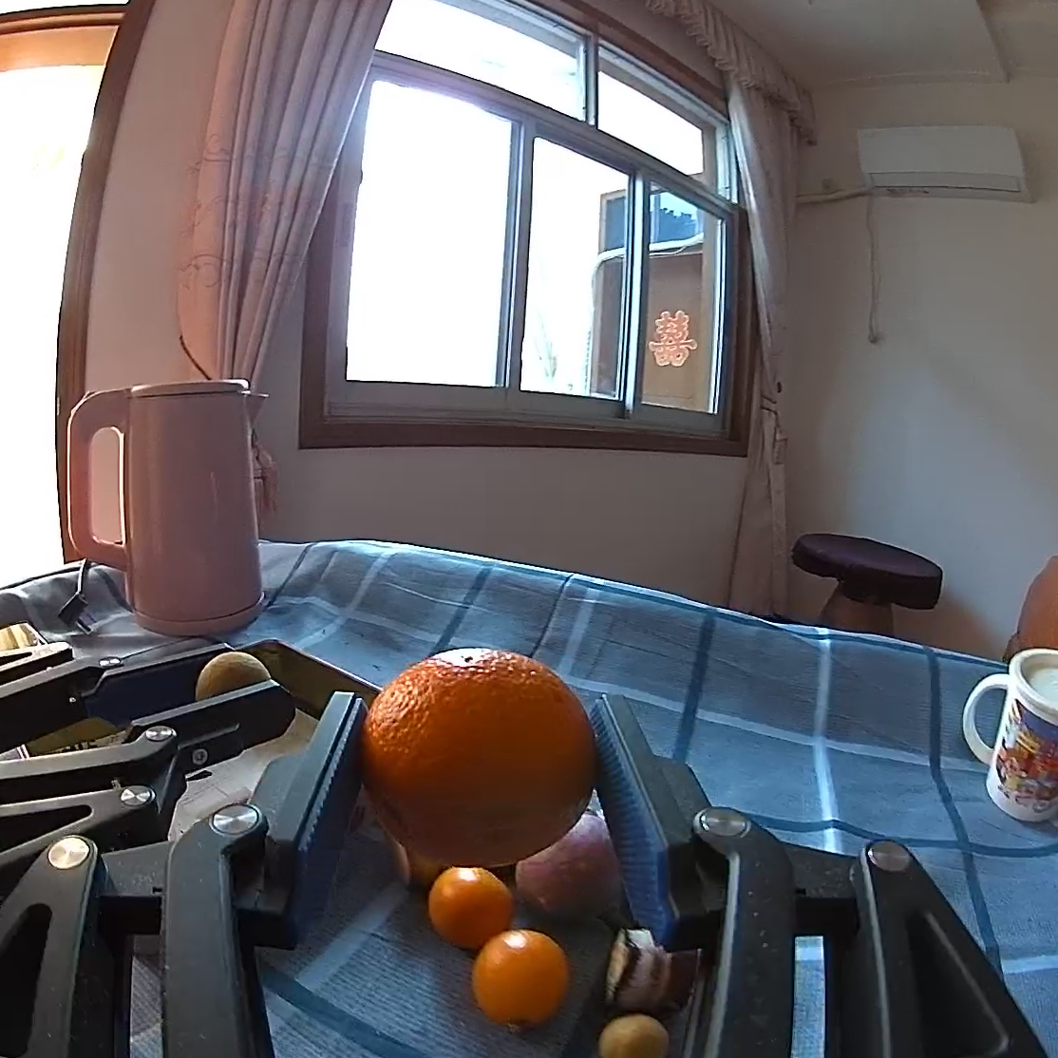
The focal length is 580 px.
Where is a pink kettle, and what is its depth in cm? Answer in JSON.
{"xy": [190, 559], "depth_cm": 48.2}
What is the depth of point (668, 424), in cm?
201.4
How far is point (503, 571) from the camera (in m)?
0.535
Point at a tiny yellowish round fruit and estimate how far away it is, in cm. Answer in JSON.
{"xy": [633, 1044], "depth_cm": 14.1}
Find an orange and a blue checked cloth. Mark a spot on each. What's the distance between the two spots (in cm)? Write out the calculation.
Orange: at (475, 744), depth ~ 9.5 cm
Blue checked cloth: at (876, 748), depth ~ 33.6 cm
Gap across the image ~ 31.4 cm
Depth gap = 33.6 - 9.5 = 24.1 cm
Straight-line distance = sqrt(gap across the image**2 + depth gap**2) = sqrt(31.4**2 + 24.1**2) = 39.6 cm
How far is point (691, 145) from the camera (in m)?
1.905
